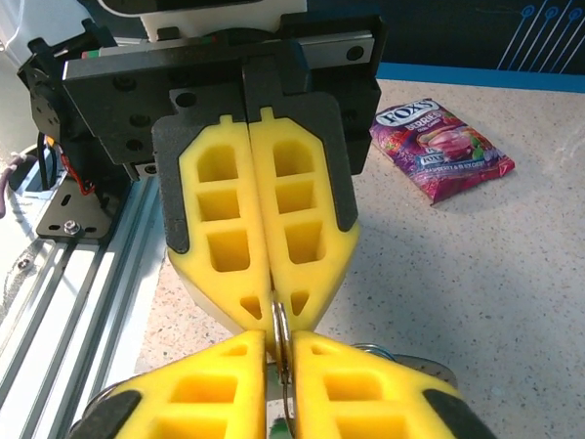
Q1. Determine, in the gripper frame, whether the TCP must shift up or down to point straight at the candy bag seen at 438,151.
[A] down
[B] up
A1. A

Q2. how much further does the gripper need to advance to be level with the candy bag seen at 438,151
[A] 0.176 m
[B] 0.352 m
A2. B

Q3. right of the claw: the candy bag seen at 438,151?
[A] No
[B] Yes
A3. B

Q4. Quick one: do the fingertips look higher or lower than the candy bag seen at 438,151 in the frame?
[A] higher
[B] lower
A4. B

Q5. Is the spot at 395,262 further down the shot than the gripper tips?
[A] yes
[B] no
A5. B

